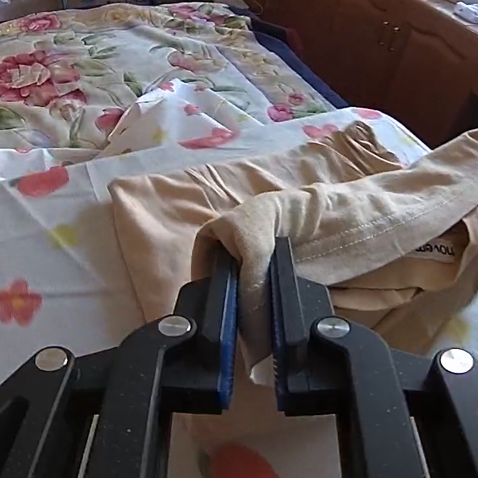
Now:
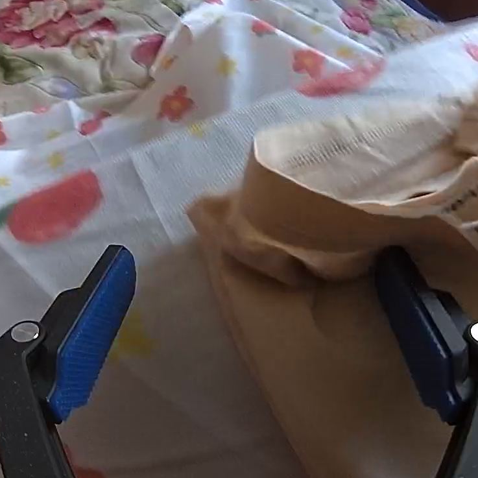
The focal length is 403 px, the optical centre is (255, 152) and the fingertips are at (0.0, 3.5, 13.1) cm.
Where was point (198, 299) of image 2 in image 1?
[107, 226]
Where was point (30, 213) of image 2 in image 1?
[27, 183]
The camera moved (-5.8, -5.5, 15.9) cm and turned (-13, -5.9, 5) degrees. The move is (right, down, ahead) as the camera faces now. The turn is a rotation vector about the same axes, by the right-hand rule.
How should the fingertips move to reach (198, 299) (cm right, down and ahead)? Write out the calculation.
Match in image 1: (107, 226)
Lens distortion: large, but it mostly cancels out here
With the camera's turn undone = (107, 226) rotated by (13, 5.9, -5) degrees = (158, 143)
Parallax in y = 143 − 299 = -156 px
Pixels from centre = 143 − 152 = -9 px
Depth = (focal length × move down − pixels from centre × move ahead) ÷ parallax = (403 × (-5.5) − (-9) × 15.9) ÷ (-156) = (-2216.5 − (-143.1)) ÷ (-156) = -2073.4 ÷ (-156) = 13.3 cm
Right of the camera ≈ -2.0 cm
Down from the camera ≈ 5.1 cm
From the fingertips = (right, down, depth) − fingertips = (-2.0, 5.1, 13.3) − (0.0, 3.5, 13.1) = (-2.0, 1.6, 0.2) cm
Between the fingers? maybe
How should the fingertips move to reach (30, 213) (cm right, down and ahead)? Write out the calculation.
Match in image 1: (27, 183)
Lens distortion: large, but it mostly cancels out here
With the camera's turn undone = (27, 183) rotated by (13, 5.9, -5) degrees = (78, 109)
Parallax in y = 109 − 213 = -104 px
Pixels from centre = 109 − 152 = -43 px
Depth = (focal length × move down − pixels from centre × move ahead) ÷ parallax = (403 × (-5.5) − (-43) × 15.9) ÷ (-104) = (-2216.5 − (-683.7)) ÷ (-104) = -1532.8 ÷ (-104) = 14.7 cm
Right of the camera ≈ -9.3 cm
Down from the camera ≈ 2.5 cm
From the fingertips = (right, down, depth) − fingertips = (-9.3, 2.5, 14.7) − (0.0, 3.5, 13.1) = (-9.3, -1.0, 1.6) cm
Between the fingers? no
